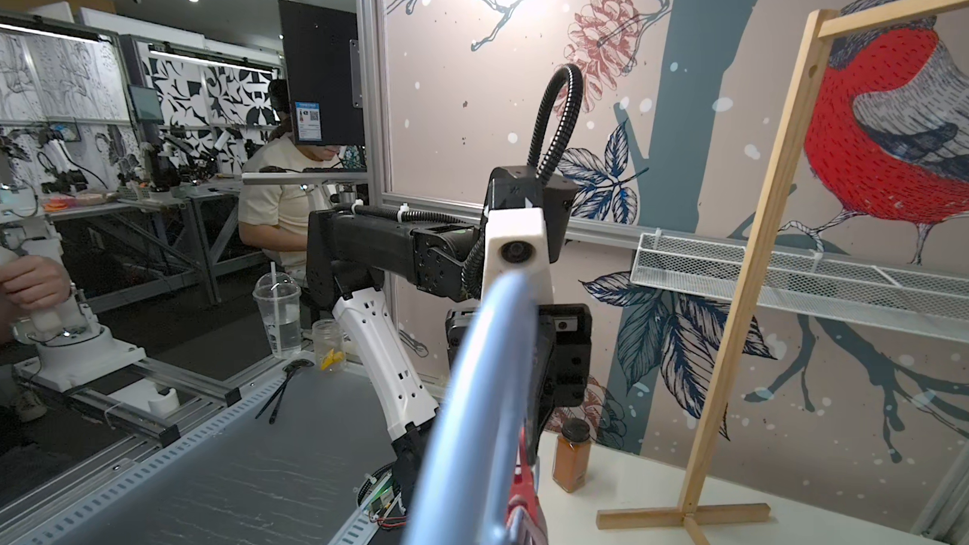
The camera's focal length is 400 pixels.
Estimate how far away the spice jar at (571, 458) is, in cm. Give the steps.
True size ~ 11.2 cm
Opposite edges: (566, 490), (578, 418)
Size in the image = sqrt((578 - 566)**2 + (490 - 418)**2) = 73 px
Distance = focal length * true size / size in the image = 400 * 11.2 / 73 = 61.4 cm
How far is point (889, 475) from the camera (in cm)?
66.1
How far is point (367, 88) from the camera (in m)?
0.717
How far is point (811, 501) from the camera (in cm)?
72.2
